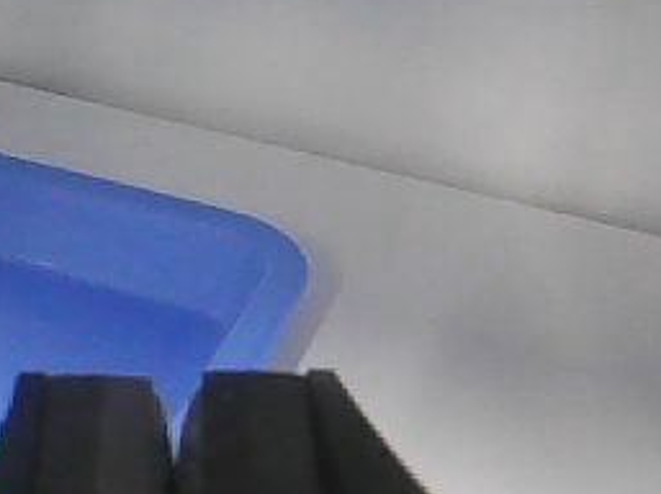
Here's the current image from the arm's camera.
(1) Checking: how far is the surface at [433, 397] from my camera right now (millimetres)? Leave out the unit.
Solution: 420
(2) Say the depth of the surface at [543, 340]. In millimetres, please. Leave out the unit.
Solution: 460
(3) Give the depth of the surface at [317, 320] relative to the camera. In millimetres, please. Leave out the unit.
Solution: 449
